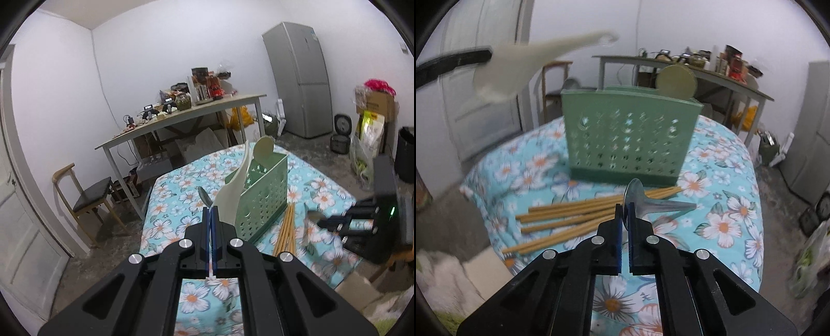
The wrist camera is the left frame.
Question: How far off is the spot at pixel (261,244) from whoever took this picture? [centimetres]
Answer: 29.7 cm

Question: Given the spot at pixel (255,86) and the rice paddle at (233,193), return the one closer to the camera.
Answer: the rice paddle at (233,193)

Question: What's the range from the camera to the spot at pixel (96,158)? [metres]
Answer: 1.519 m

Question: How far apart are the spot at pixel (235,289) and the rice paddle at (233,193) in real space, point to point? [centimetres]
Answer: 20.2 cm

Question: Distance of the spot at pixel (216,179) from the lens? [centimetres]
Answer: 57.4 cm

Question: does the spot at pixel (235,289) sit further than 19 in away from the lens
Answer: no

